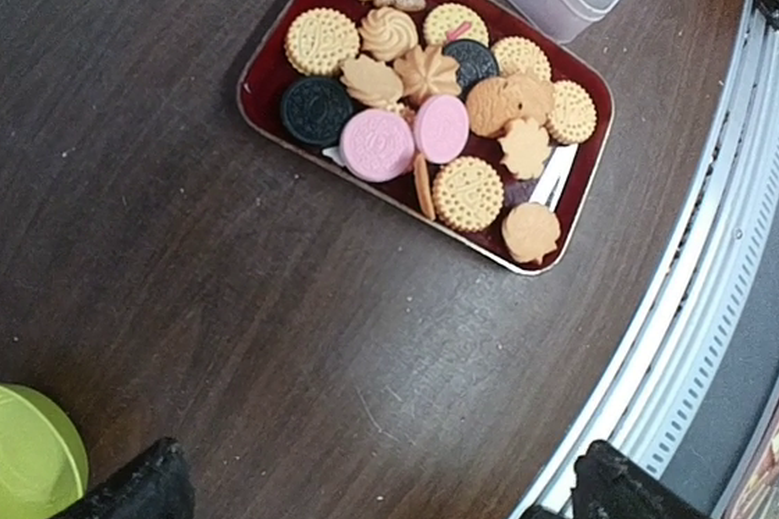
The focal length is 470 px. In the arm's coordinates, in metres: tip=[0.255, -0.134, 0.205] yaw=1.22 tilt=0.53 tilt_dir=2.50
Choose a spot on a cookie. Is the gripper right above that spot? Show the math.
Cookie: pixel (469, 192)
Spot straight below the gripper: (331, 339)
Offset right in the picture ~ 0.087 m
Offset up in the picture ~ 0.094 m
Picture right, in the arm's axes = (cos(yaw), sin(yaw)) = (cos(1.22), sin(1.22)) = (0.344, 0.939)
Picture up, in the arm's axes = (-sin(yaw), cos(yaw)) = (-0.939, 0.344)
Move = offset right * picture right + offset up * picture up = 0.087 * (0.344, 0.939) + 0.094 * (-0.939, 0.344) = (-0.058, 0.114) m
Goal = tip + move = (0.255, -0.134) + (-0.058, 0.114) = (0.197, -0.020) m
Distance to move = sqrt((-0.058)**2 + 0.114**2) = 0.128 m
Lined up (within 0.02 m)? 0.128 >= 0.02, so no
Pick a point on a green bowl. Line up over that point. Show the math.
Green bowl: pixel (11, 450)
Spot straight below the gripper: (331, 339)
Offset right in the picture ~ -0.226 m
Offset up in the picture ~ -0.088 m
Picture right, in the arm's axes = (cos(yaw), sin(yaw)) = (cos(1.22), sin(1.22)) = (0.344, 0.939)
Picture up, in the arm's axes = (-sin(yaw), cos(yaw)) = (-0.939, 0.344)
Move = offset right * picture right + offset up * picture up = -0.226 * (0.344, 0.939) + (-0.088) * (-0.939, 0.344) = (0.005, -0.242) m
Goal = tip + move = (0.255, -0.134) + (0.005, -0.242) = (0.260, -0.376) m
Distance to move = sqrt(0.005**2 + (-0.242)**2) = 0.242 m
Already lined up (within 0.02 m)? 0.242 >= 0.02, so no
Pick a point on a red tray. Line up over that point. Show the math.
Red tray: pixel (269, 74)
Spot straight below the gripper: (331, 339)
Offset right in the picture ~ -0.043 m
Offset up in the picture ~ 0.167 m
Picture right, in the arm's axes = (cos(yaw), sin(yaw)) = (cos(1.22), sin(1.22)) = (0.344, 0.939)
Picture up, in the arm's axes = (-sin(yaw), cos(yaw)) = (-0.939, 0.344)
Move = offset right * picture right + offset up * picture up = -0.043 * (0.344, 0.939) + 0.167 * (-0.939, 0.344) = (-0.172, 0.017) m
Goal = tip + move = (0.255, -0.134) + (-0.172, 0.017) = (0.083, -0.117) m
Distance to move = sqrt((-0.172)**2 + 0.017**2) = 0.173 m
Already lined up (within 0.02 m)? 0.173 >= 0.02, so no
